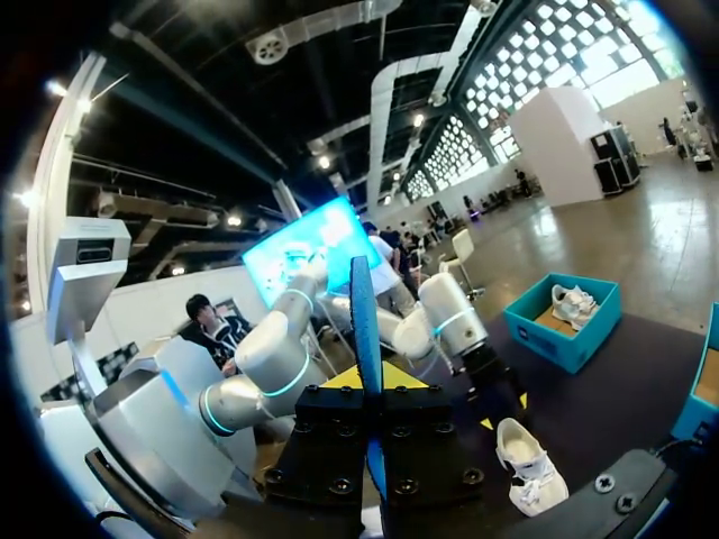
Give me the depth of point (551, 248). Report lengths in meters. Reply in plain English. The depth is 3.05 metres.
How far do you reckon point (499, 134) is from point (551, 248) in meters? Reply in plain English. That's roughly 4.71 metres.
Compute the depth of point (328, 180) in camera coordinates. Report lengths in meters. Reply in plain English. Close to 6.99 metres.
How far is point (499, 134) from where the picture was taken in meters? Reply in plain English. About 5.54 metres.
